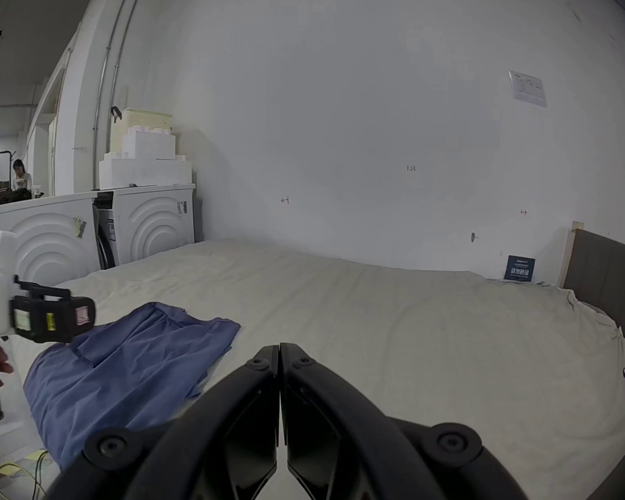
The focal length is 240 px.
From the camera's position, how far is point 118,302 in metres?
0.55

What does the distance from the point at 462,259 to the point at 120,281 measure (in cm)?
145.9

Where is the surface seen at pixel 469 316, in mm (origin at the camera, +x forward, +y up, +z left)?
(622, -200, -482)

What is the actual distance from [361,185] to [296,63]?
2.574ft

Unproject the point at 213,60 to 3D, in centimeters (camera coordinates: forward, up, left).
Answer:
(121.2, 131.4, 64.3)

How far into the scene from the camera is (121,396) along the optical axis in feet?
0.89

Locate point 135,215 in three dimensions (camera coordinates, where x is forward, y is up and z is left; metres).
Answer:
(0.968, 0.171, 0.874)

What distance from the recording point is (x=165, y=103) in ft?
4.70

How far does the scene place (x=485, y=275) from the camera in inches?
39.34

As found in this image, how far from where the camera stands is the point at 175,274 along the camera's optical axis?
792mm

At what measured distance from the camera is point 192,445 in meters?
0.04

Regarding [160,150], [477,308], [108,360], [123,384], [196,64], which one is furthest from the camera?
[196,64]

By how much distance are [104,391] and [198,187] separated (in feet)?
4.77

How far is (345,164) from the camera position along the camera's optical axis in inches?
44.48

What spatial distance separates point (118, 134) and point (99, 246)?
2.388ft

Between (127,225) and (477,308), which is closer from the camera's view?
(477,308)

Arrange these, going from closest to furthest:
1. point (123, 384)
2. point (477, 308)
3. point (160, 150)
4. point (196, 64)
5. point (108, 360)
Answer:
1. point (123, 384)
2. point (108, 360)
3. point (477, 308)
4. point (160, 150)
5. point (196, 64)

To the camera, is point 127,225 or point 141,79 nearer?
point 127,225

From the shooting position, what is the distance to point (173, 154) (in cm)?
119.0

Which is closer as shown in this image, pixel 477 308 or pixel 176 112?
pixel 477 308

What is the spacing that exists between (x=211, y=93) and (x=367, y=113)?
104.0cm

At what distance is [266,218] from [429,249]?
885 mm

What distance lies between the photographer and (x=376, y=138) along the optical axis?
1049 millimetres
